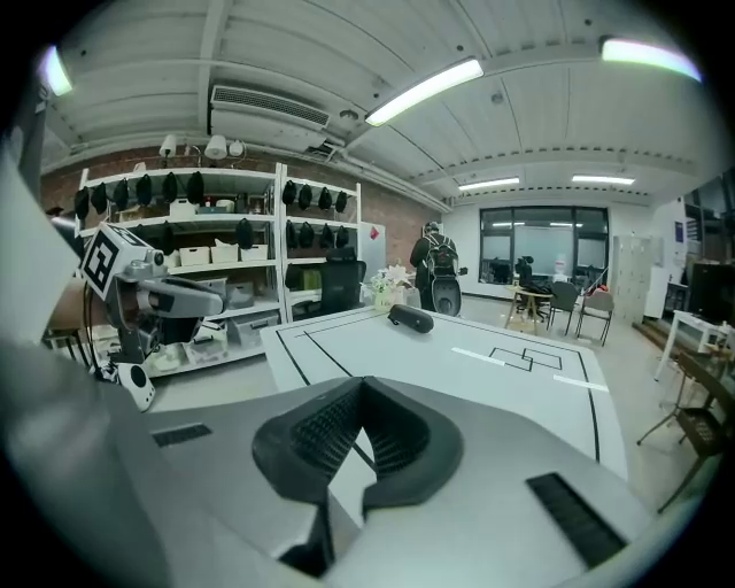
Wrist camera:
- black case (x, y): column 411, row 317
- viewer distance to pixel column 294, row 193 (m): 1.48
- sensor-to-pixel column 217, row 323 distance (m): 1.29
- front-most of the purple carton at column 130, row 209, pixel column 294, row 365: can't see any purple carton
